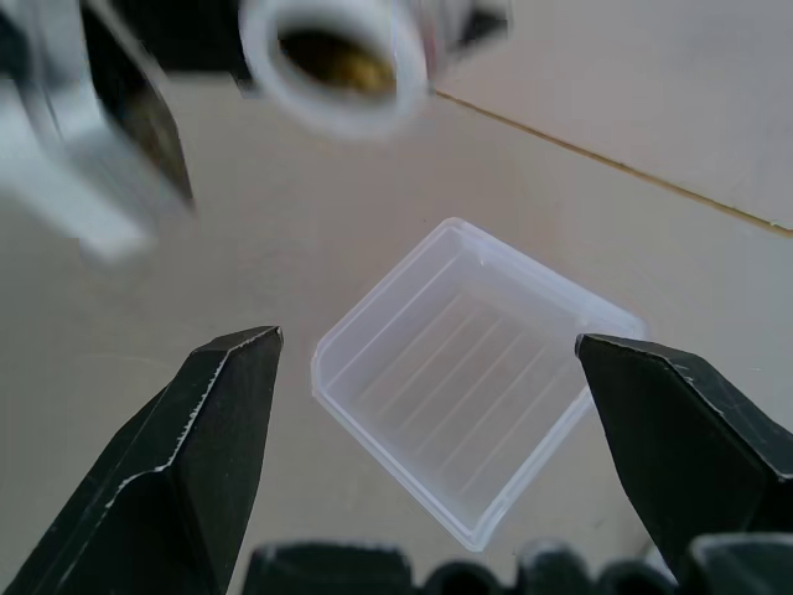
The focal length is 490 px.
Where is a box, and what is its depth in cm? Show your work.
Position in the image: (477, 398)
Endpoints: (385, 466), (539, 264)
Size in the image = sqrt((539 - 385)^2 + (466 - 264)^2) = 254 px
True size: about 11.4 cm
Distance = focal length * true size / size in the image = 490 * 11.4 / 254 = 22.0 cm
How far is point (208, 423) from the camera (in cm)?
6.7
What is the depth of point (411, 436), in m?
0.226
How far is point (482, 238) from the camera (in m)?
0.227
